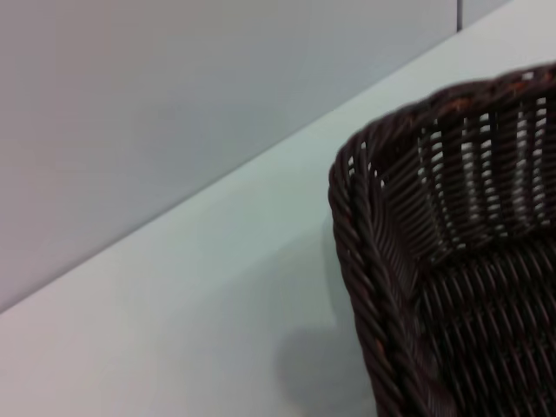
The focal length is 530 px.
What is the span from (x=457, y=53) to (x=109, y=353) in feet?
1.201

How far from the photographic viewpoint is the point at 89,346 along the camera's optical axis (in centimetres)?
38.3

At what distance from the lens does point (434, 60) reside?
455mm

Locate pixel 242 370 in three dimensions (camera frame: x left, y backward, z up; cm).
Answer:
(1.9, -34.3, -10.3)

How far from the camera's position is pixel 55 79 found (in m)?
0.292

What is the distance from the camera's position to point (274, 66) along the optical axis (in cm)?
37.9

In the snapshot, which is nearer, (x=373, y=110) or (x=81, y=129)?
(x=81, y=129)

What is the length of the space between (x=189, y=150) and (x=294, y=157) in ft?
0.293

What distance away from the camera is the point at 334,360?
33.4 centimetres

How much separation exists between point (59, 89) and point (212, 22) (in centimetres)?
9.7

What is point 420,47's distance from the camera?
1.496 feet

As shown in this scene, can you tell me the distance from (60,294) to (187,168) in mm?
140

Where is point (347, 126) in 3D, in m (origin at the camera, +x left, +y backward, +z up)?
(-0.062, -0.437, 0.070)

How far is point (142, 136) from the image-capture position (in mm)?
359

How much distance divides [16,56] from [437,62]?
328mm

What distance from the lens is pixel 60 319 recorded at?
40.3 cm

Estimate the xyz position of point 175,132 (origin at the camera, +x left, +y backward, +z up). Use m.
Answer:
(0.068, -0.372, 0.055)

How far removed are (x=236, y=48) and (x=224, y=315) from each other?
0.181m

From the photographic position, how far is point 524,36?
0.442 metres
